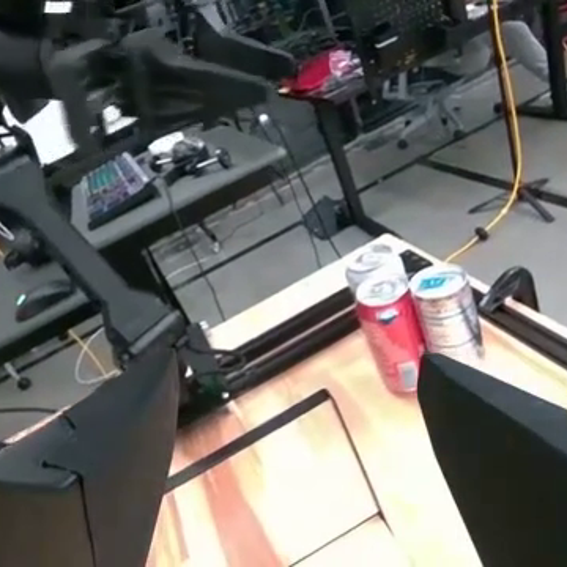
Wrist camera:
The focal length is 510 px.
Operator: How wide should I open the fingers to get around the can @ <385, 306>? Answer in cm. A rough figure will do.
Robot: roughly 5cm
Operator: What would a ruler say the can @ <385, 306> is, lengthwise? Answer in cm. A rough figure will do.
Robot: roughly 13cm
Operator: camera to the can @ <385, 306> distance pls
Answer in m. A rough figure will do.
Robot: roughly 0.50m
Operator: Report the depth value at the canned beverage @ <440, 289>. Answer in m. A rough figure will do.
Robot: roughly 0.46m
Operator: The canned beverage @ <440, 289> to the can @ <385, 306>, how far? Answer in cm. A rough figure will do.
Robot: roughly 6cm
